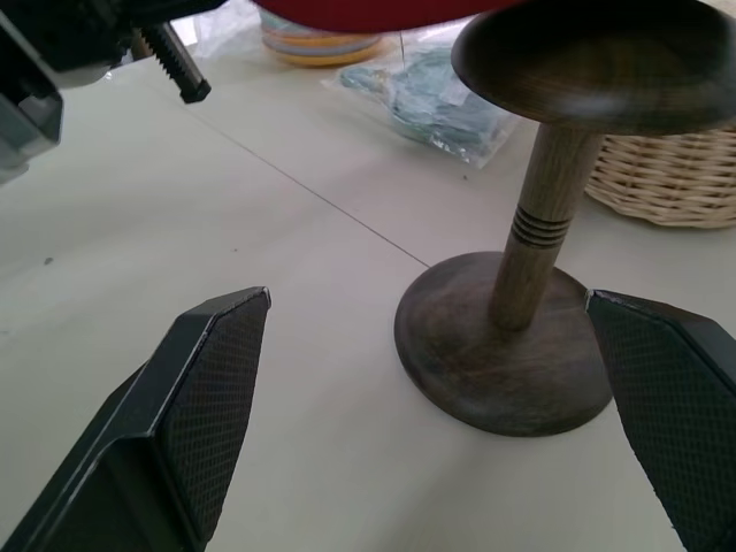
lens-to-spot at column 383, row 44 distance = 0.671 meters
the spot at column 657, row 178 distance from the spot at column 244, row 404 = 0.385 meters
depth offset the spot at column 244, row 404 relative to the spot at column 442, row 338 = -0.217 meters
